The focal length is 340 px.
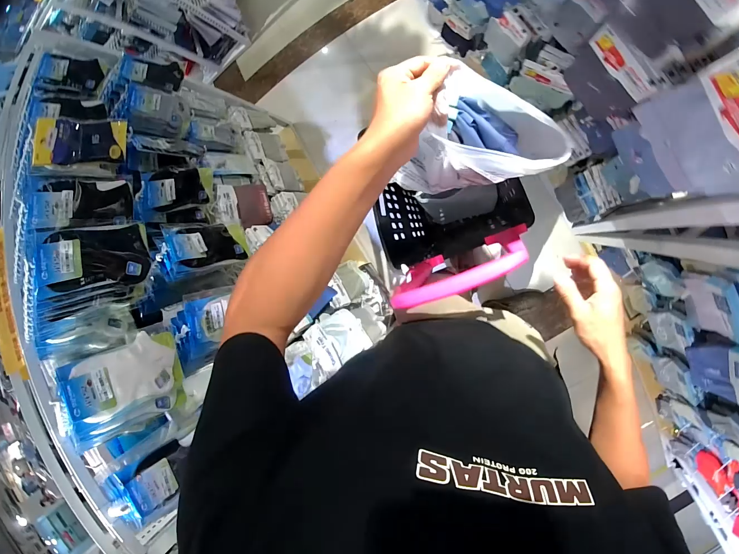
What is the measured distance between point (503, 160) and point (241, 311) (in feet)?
1.199

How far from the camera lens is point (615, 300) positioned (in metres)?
0.337

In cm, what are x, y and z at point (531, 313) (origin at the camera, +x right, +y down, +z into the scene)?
(65.5, 14.8, 127.3)

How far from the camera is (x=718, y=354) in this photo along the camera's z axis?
34.3 centimetres

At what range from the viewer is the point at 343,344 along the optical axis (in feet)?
2.902

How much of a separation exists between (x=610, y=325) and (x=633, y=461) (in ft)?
0.631

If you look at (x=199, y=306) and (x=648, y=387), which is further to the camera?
(x=648, y=387)

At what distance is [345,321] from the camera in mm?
922

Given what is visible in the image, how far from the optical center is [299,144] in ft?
5.647

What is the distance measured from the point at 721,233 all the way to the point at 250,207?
117.6 centimetres

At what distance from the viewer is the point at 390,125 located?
0.953ft

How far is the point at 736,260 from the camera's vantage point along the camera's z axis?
0.310m

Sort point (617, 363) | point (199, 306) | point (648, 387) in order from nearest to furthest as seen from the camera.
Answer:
point (617, 363) → point (199, 306) → point (648, 387)

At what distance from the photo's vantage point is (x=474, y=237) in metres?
1.475

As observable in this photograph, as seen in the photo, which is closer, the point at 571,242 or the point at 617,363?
the point at 617,363

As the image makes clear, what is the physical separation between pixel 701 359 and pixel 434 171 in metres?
0.596

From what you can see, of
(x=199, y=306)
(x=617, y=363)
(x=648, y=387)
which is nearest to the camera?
(x=617, y=363)

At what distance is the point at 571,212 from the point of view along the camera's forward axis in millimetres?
940

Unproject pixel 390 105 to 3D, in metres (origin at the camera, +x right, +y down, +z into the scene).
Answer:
(0.013, -0.161, 0.294)

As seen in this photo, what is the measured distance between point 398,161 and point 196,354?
19.21 inches

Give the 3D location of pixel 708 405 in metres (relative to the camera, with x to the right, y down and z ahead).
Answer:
(0.728, 0.290, 0.429)

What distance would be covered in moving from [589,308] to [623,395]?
12.2 cm
